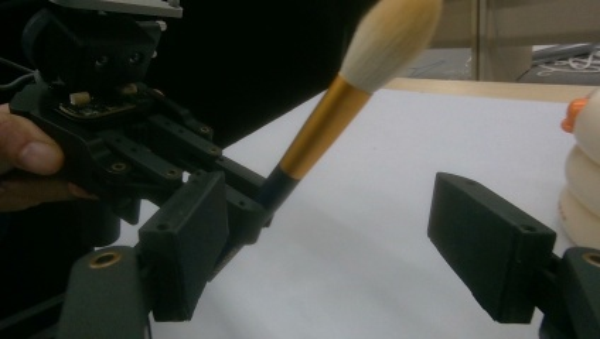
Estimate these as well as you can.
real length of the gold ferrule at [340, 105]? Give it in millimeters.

43mm

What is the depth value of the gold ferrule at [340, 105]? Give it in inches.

4.3in

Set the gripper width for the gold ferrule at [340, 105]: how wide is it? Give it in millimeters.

14mm

